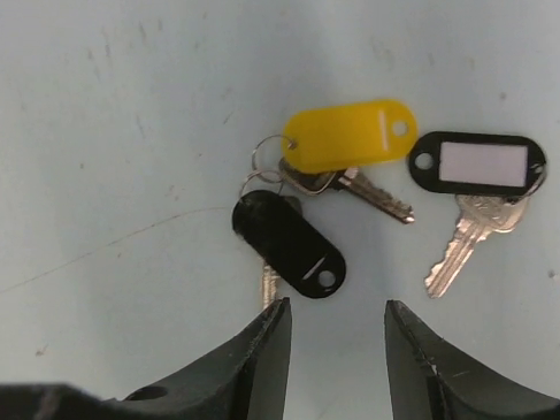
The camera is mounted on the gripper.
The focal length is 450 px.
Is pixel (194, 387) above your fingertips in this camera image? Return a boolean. False.
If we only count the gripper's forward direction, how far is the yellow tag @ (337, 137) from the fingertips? 6.2 cm.
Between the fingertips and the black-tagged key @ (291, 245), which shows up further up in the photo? The black-tagged key @ (291, 245).
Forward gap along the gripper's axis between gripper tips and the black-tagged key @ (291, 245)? 3.5 cm.
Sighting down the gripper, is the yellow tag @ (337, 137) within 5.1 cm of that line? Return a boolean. True
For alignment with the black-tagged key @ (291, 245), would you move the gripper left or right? Left.
